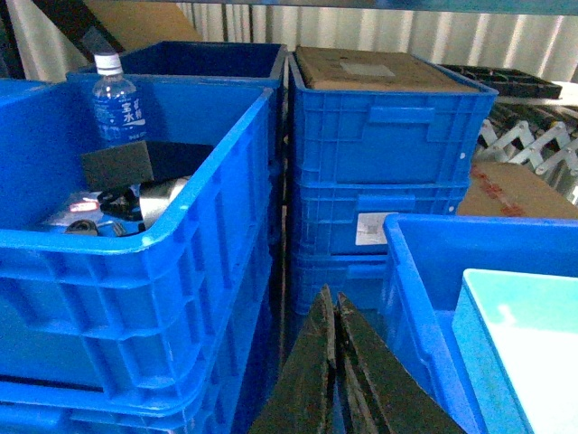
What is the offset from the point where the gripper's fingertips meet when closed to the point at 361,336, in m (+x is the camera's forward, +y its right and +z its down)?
(-0.019, 0.006, 0.002)

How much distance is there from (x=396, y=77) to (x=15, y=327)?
0.67 metres

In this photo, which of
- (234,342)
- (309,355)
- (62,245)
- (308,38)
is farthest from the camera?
(308,38)

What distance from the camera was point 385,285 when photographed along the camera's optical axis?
0.51m

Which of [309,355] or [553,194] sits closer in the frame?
[309,355]

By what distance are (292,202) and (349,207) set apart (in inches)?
4.42

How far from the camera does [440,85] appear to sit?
634mm

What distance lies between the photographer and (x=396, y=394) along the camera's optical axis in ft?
0.22

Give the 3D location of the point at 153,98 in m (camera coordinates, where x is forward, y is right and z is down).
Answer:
(0.566, -0.223, -0.197)

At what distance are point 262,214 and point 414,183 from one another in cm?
27.9

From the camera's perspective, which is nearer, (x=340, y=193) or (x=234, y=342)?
(x=234, y=342)

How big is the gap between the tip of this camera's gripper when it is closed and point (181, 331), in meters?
0.20

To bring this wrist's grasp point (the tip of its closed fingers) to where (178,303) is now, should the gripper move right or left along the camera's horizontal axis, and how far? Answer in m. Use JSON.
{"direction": "left", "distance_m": 0.094}

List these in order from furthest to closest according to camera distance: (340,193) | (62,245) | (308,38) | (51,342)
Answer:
1. (308,38)
2. (340,193)
3. (51,342)
4. (62,245)

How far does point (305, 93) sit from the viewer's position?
0.55 metres

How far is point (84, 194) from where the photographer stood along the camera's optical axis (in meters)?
0.56

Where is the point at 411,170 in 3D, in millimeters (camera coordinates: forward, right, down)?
(627, 196, -94)

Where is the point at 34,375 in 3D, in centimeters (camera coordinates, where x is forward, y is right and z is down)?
(28.8, -20.7, 11.9)

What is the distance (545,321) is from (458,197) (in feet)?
0.79

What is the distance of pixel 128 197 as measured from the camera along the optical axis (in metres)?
0.54

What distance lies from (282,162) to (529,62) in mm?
1450

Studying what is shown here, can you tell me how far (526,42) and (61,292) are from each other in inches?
73.92

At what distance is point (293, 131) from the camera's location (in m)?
0.62

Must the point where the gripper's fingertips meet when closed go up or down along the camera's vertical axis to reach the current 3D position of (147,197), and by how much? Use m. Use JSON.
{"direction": "up", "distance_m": 0.055}

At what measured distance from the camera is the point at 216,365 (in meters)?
0.37

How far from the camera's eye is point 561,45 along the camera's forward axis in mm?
1505

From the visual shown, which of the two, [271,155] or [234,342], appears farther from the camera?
[271,155]
